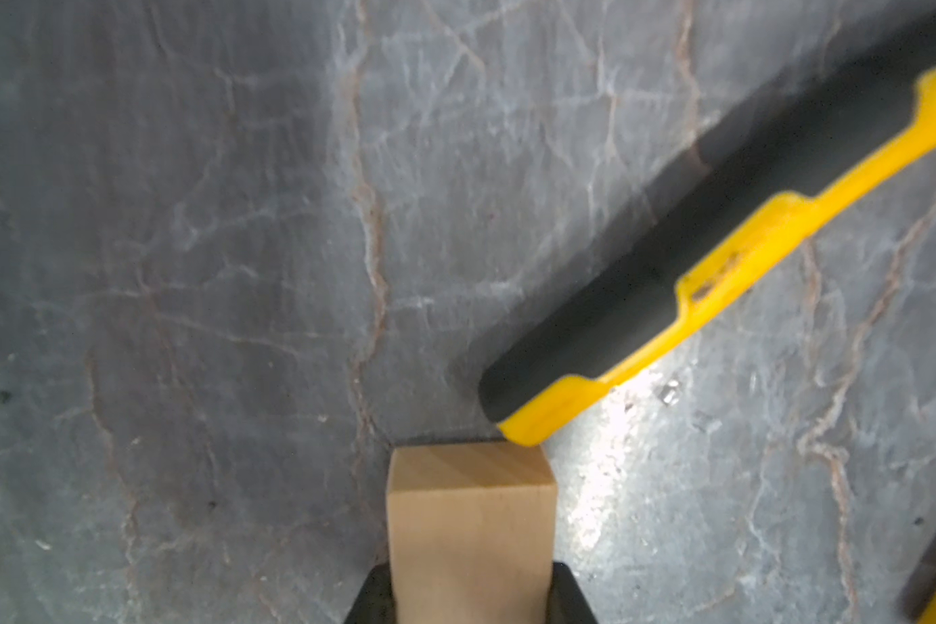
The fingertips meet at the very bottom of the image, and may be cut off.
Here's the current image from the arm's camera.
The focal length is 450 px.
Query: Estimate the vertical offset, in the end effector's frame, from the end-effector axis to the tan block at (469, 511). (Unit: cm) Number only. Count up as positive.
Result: 2.8
